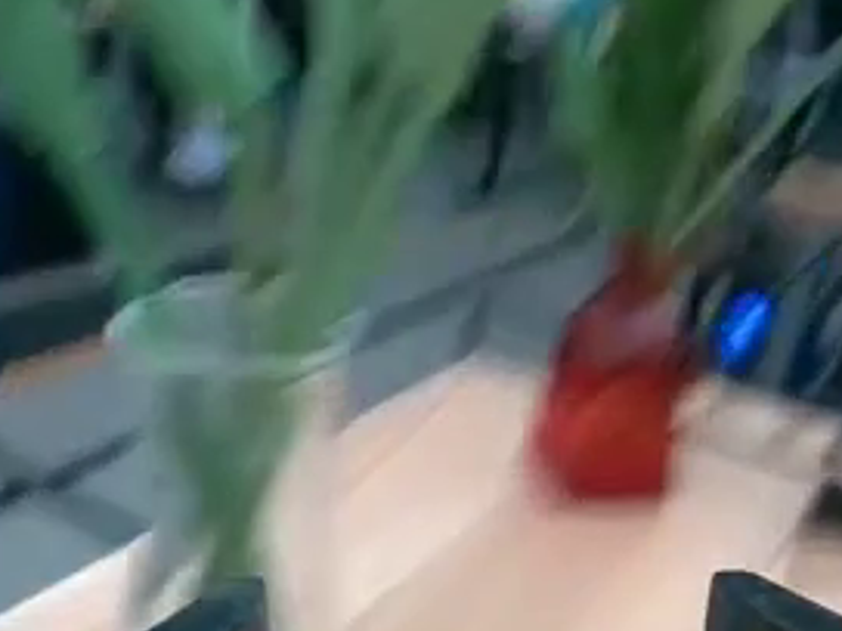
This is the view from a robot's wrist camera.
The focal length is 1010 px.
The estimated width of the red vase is 6 cm.
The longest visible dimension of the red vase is 11 cm.
